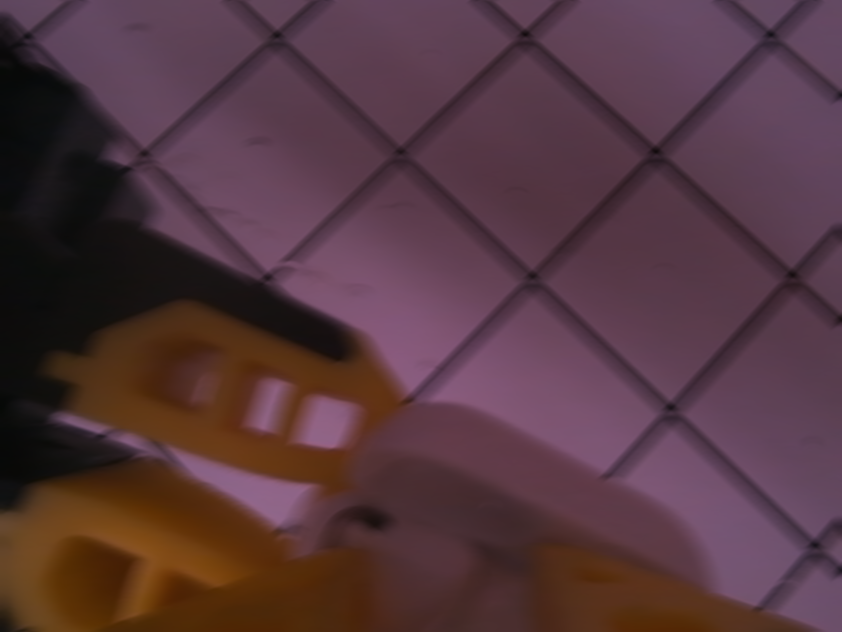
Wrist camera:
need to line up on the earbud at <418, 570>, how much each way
0.4 cm left; 0.4 cm up
